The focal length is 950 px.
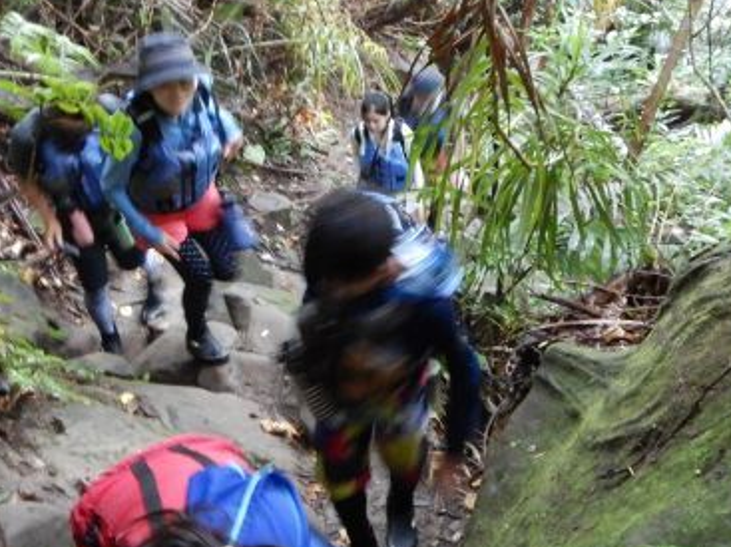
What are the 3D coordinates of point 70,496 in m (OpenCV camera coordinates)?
(-1.05, 0.80, 3.39)

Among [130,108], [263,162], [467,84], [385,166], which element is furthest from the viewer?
[263,162]

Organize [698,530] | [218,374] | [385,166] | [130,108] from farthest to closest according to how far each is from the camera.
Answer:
[385,166]
[218,374]
[130,108]
[698,530]

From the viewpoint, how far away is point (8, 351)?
377 centimetres

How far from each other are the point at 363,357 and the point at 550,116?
1.70 meters

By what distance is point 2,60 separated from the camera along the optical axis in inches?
239

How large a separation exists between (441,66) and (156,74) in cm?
141

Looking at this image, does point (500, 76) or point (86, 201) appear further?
point (86, 201)

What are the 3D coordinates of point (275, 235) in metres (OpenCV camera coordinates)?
(-0.79, -0.33, 8.34)

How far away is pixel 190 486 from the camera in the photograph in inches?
95.9

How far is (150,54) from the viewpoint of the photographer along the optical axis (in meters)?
4.03

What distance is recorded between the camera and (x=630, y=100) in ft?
20.6

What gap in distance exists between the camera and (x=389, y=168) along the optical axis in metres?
5.99

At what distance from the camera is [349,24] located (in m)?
9.39

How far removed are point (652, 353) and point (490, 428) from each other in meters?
1.35

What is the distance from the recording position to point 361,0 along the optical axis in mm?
11345

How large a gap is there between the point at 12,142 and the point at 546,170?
250cm

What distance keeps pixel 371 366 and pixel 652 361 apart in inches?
54.7

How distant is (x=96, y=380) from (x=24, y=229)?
1.81 metres

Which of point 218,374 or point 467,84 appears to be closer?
point 467,84

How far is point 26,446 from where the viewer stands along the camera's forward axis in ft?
11.6

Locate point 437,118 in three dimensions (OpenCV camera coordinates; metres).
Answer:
(0.25, -0.55, 3.37)

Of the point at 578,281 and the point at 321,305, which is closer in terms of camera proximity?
the point at 321,305
